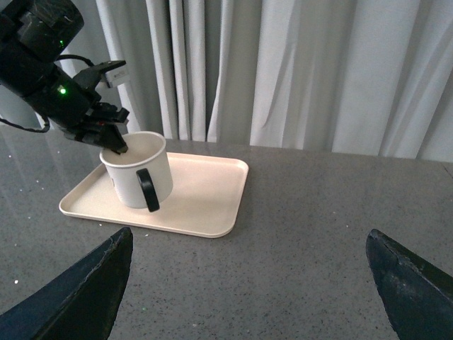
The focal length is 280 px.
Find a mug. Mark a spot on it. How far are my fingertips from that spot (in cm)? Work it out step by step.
Where the fingertips would meet: pixel (248, 236), depth ~ 10.0 cm
Mug: pixel (139, 171), depth ~ 39.6 cm
Forward = object depth - fingertip depth = 39.6 - 10.0 = 29.6 cm
Right of the fingertips ~ -13.1 cm
Down from the fingertips ~ -2.5 cm
Straight-line distance = sqrt(forward**2 + right**2 + down**2) = sqrt(29.6**2 + (-13.1)**2 + (-2.5)**2) = 32.5 cm
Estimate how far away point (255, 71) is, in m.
0.598
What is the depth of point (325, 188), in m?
0.534
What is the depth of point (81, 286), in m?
0.069
